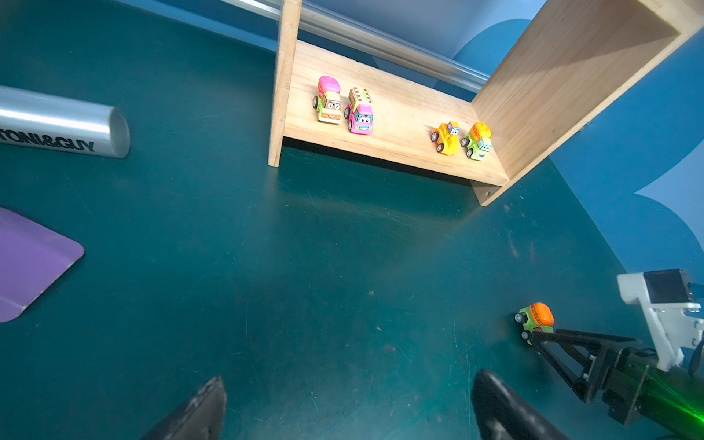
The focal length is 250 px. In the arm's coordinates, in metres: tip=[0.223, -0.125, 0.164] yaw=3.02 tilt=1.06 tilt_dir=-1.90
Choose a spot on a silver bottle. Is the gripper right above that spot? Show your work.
Silver bottle: at (57, 125)
Spot straight below the gripper: (283, 399)
Error right in the picture ≈ -0.228 m
Error up in the picture ≈ 0.195 m
Picture right, in the arm's axes = (cos(yaw), sin(yaw)) = (cos(3.02), sin(3.02)) = (-0.993, 0.121)
Picture up, in the arm's axes = (-sin(yaw), cos(yaw)) = (-0.121, -0.993)
Move = error right × picture right + error up × picture up = -0.228 × (-0.993, 0.121) + 0.195 × (-0.121, -0.993) = (0.203, -0.221) m
New position = tip + move = (0.223, -0.125) + (0.203, -0.221) = (0.426, -0.346) m
Length of the move = √(0.203² + (-0.221)²) = 0.300 m
Lined up (within 0.02 m)? 0.300 ≥ 0.02, so no
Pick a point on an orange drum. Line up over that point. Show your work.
Orange drum: at (537, 318)
Spot straight below the gripper: (283, 399)
Error right in the picture ≈ 0.320 m
Error up in the picture ≈ 0.085 m
Picture right, in the arm's axes = (cos(yaw), sin(yaw)) = (cos(3.02), sin(3.02)) = (-0.993, 0.121)
Picture up, in the arm's axes = (-sin(yaw), cos(yaw)) = (-0.121, -0.993)
Move = error right × picture right + error up × picture up = 0.320 × (-0.993, 0.121) + 0.085 × (-0.121, -0.993) = (-0.328, -0.046) m
New position = tip + move = (0.223, -0.125) + (-0.328, -0.046) = (-0.105, -0.171) m
Length of the move = √((-0.328)² + (-0.046)²) = 0.331 m
Already lined up (within 0.02 m)? 0.331 ≥ 0.02, so no
